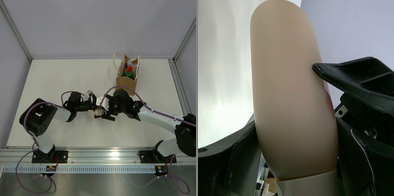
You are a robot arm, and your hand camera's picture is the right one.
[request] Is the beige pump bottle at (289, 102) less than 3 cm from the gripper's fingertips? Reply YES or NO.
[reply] NO
